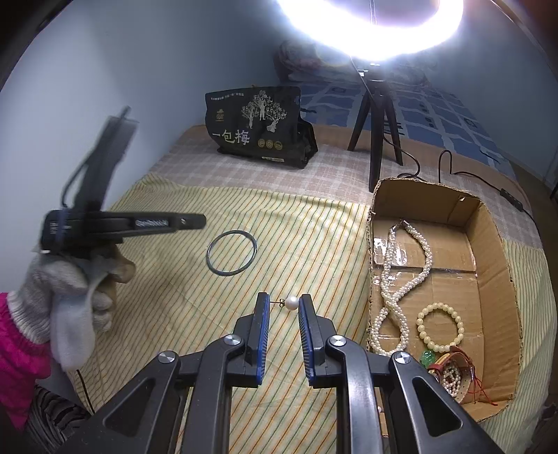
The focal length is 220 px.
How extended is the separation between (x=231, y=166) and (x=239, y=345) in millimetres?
390

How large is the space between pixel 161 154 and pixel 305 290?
1.813 feet

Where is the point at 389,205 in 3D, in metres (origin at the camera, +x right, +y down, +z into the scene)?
(0.139, -0.049, 0.250)

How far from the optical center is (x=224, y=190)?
360 mm

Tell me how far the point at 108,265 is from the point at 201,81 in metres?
0.674

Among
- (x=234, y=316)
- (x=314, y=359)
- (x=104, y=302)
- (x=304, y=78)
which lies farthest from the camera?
(x=304, y=78)

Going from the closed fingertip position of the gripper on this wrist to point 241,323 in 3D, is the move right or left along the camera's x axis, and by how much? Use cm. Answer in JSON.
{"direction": "left", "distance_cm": 1.9}

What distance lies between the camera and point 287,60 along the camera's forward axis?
0.763m

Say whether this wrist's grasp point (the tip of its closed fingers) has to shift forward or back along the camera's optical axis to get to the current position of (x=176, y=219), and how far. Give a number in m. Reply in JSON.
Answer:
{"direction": "forward", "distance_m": 0.031}

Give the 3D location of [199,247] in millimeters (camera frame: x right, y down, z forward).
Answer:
(-118, 7, 295)

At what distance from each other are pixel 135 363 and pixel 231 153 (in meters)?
0.435

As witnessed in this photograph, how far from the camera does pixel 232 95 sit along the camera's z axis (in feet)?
1.098

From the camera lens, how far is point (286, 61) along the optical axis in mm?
769

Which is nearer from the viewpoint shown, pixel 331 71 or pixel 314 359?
pixel 314 359

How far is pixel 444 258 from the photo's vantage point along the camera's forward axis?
21.4cm

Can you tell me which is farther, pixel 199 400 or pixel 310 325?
pixel 310 325

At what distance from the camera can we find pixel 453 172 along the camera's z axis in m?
0.311

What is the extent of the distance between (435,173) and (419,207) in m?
0.161

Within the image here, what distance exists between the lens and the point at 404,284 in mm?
208

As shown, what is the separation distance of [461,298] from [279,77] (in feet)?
3.857

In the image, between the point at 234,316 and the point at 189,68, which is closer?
the point at 234,316

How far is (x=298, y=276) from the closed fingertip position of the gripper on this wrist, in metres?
0.119

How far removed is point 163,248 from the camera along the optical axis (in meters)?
0.305

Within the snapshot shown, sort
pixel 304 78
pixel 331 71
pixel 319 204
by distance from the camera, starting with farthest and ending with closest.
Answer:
pixel 304 78 → pixel 331 71 → pixel 319 204

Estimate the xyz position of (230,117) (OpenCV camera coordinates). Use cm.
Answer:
(-10.2, -25.0, 36.6)

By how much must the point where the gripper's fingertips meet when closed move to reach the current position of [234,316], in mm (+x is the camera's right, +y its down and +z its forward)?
(-54, 46, 99)

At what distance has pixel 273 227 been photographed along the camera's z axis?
0.964 feet
